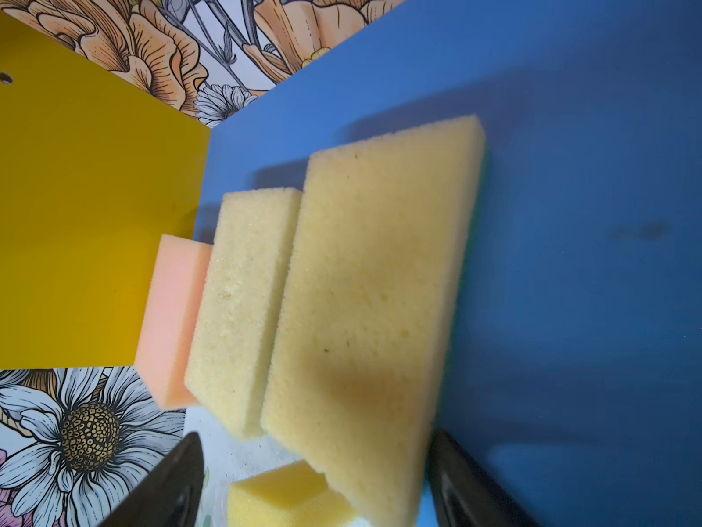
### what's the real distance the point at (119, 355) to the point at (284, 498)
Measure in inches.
6

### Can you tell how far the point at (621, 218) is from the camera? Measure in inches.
3

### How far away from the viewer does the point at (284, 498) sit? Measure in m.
0.19

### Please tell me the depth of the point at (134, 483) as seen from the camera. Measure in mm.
456

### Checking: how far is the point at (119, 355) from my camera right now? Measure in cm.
20

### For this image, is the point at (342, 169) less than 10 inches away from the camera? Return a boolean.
true

